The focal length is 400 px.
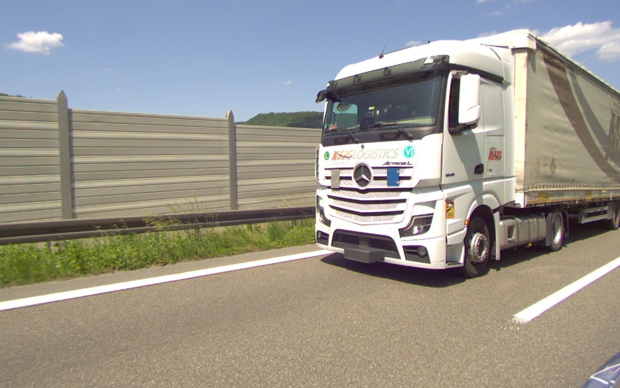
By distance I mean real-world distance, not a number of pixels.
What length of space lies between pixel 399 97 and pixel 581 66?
4.58 m

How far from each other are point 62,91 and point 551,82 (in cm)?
961

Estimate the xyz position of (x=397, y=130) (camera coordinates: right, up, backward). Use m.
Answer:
(1.28, 0.92, -6.07)

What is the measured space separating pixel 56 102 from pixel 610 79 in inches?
532

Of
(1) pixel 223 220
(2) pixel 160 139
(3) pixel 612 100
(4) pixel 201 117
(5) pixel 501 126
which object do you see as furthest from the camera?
(3) pixel 612 100

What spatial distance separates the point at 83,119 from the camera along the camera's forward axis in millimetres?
7928

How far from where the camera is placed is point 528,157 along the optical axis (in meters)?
7.54

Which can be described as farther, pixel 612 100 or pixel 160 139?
pixel 612 100

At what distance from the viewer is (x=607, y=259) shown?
789cm

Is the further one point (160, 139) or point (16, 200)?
point (160, 139)

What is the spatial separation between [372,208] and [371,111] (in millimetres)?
2520

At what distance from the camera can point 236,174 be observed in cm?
1065

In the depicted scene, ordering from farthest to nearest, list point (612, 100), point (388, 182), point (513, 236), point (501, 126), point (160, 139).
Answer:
1. point (612, 100)
2. point (160, 139)
3. point (513, 236)
4. point (501, 126)
5. point (388, 182)

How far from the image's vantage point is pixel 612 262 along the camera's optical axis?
25.1 ft

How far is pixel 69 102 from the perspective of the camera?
25.1 feet

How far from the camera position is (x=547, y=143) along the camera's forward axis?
808cm

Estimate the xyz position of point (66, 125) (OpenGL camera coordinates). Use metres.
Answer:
(-4.88, 1.31, -7.68)

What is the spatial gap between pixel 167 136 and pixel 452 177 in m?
6.43

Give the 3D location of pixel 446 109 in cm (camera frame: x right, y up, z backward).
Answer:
(191, 115, -581)

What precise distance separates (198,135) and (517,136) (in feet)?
22.5

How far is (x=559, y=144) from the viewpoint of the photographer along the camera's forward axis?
8566 mm

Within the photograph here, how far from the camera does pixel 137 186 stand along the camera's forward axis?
8795 mm
